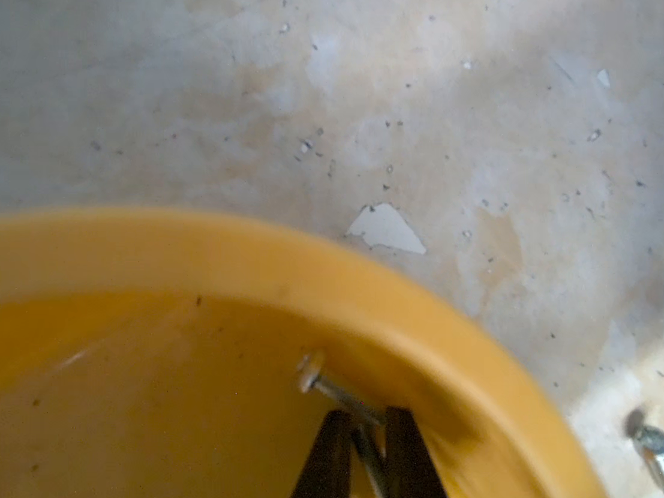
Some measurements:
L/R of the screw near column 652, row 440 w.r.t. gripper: Right.
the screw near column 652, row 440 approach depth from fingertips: 10 millimeters.
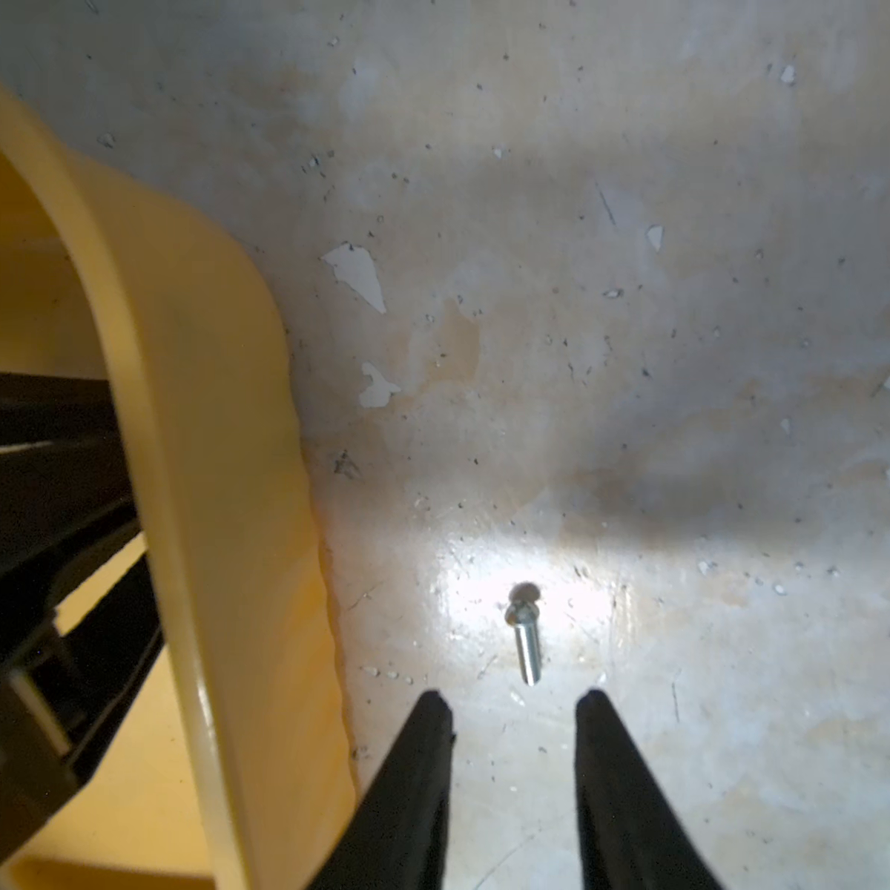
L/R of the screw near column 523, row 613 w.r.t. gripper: Right.
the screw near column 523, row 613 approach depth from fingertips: 45 millimeters.
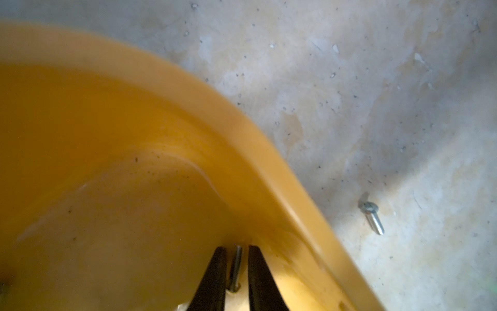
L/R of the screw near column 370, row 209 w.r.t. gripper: Right.
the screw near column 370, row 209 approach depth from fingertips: 15 millimeters.
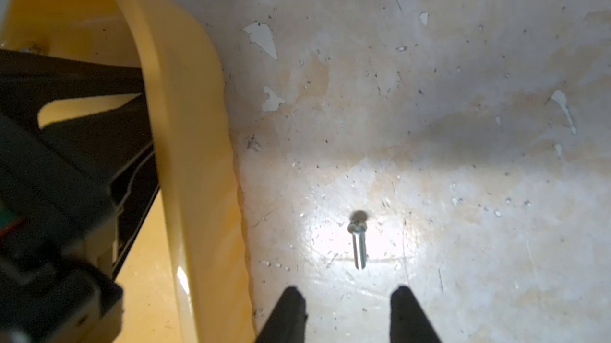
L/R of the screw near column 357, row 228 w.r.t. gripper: Right.
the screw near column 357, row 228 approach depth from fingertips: 60 millimeters.
